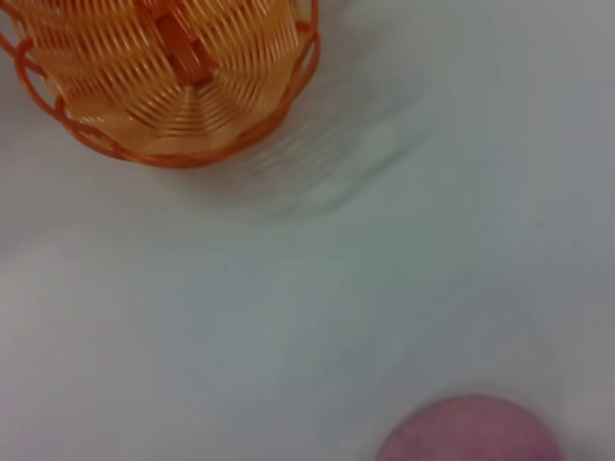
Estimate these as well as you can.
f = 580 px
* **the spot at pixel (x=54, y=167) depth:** 0.26 meters
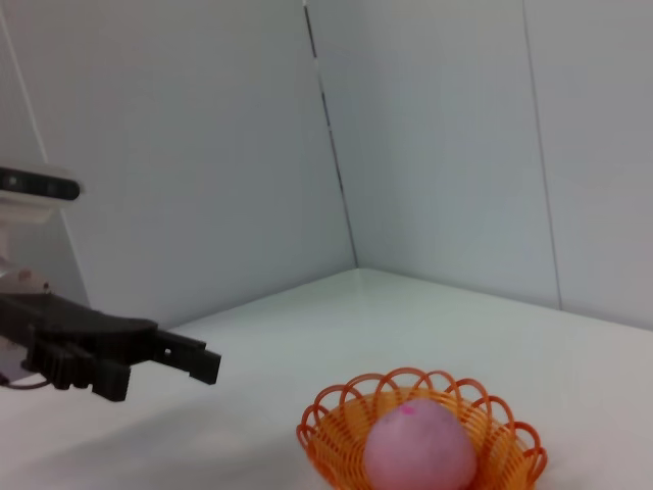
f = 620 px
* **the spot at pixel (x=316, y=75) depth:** 0.91 meters
